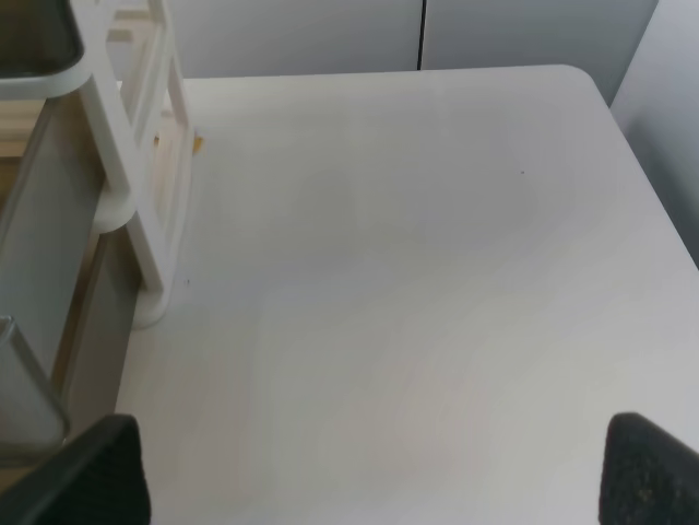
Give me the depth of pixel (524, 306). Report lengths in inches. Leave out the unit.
18.4
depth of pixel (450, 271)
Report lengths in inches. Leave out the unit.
19.1
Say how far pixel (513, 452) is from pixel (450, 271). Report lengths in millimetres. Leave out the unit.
139
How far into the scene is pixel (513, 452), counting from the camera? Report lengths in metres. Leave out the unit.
0.397
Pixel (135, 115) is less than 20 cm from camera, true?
No.
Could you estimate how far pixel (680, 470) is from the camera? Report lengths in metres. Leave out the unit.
0.097
